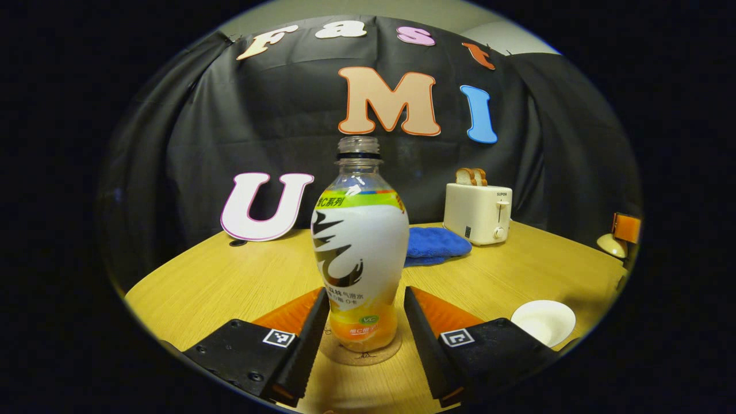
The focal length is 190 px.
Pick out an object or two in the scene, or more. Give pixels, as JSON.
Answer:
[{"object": "round clear coaster", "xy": [361, 356]}, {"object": "white teacup", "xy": [543, 322]}, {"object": "uncapped water bottle", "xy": [359, 259]}]

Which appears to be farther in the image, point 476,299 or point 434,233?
point 434,233

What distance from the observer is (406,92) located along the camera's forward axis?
0.512m

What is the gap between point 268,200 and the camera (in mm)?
545

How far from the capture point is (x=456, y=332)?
6.6cm

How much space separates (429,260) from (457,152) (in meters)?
0.519

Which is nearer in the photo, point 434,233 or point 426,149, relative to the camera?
point 434,233

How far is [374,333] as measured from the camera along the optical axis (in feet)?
0.384

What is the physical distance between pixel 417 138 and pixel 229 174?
2.158 ft

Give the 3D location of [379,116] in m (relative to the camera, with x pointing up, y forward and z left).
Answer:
(0.344, 0.522, -0.040)

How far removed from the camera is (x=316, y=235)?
0.338ft

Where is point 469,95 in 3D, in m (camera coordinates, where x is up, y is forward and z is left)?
(0.545, 0.531, -0.427)

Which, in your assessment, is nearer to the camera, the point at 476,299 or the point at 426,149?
the point at 476,299

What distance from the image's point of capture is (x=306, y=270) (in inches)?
11.85

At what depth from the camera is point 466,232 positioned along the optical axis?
42.0 cm

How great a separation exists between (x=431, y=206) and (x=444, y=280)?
42.1 centimetres

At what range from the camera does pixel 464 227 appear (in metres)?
0.436

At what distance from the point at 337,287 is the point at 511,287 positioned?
28.1cm
